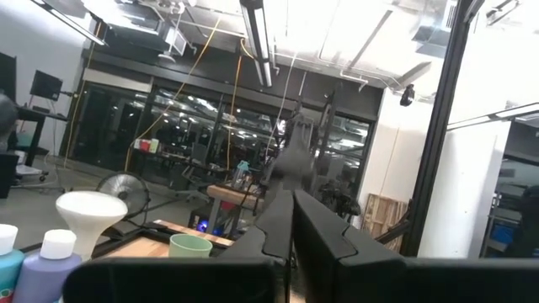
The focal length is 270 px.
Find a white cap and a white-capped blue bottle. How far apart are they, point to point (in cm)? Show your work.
White cap: at (61, 238), depth: about 27.8 cm
White-capped blue bottle: at (13, 253), depth: about 26.9 cm
Gap in the image plane: about 4.1 cm
Depth gap = 27.8 - 26.9 = 0.9 cm
Straight-line distance = sqrt(gap in the image plane^2 + depth gap^2) = sqrt(4.1^2 + 0.9^2) = 4.2 cm
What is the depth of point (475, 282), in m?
0.04
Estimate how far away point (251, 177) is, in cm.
236.5
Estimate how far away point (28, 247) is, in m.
2.10
